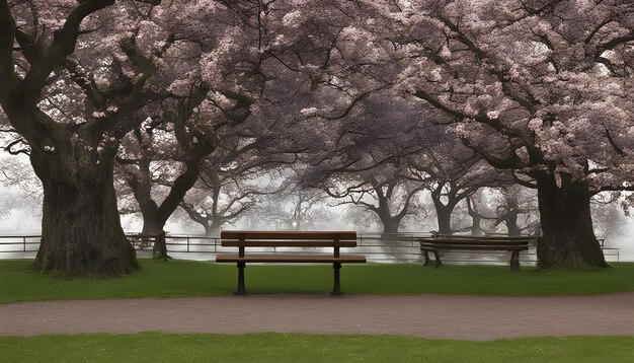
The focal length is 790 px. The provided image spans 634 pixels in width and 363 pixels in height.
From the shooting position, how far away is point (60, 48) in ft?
60.8

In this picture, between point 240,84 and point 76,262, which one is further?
point 240,84

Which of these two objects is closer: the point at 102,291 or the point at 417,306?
the point at 417,306

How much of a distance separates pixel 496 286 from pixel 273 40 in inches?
381

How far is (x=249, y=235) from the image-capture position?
16734 mm

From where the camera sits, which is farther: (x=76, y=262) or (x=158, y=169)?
(x=158, y=169)

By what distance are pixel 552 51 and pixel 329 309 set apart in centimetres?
1327

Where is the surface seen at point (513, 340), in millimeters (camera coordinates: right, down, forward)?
(2682, 2158, 10742)

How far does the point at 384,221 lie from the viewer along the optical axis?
168 ft

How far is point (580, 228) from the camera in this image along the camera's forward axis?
26.8 metres

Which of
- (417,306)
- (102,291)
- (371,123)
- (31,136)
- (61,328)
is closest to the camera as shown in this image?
(61,328)

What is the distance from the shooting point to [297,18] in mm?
21688

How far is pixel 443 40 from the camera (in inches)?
962

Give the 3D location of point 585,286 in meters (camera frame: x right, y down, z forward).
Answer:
(6.53, 2.55, 19.16)

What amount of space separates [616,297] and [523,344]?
7478mm

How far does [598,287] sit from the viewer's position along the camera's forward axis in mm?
18969

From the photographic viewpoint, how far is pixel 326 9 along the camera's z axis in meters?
22.7

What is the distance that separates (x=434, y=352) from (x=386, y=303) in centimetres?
559

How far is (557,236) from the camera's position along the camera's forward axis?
26.9 m

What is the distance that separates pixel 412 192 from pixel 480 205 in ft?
58.8

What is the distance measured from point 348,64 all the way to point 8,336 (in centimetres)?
1664

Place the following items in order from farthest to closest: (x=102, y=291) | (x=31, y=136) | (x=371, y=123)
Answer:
(x=371, y=123), (x=31, y=136), (x=102, y=291)

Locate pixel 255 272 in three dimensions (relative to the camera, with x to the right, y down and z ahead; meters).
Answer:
(-1.83, 2.70, 23.53)
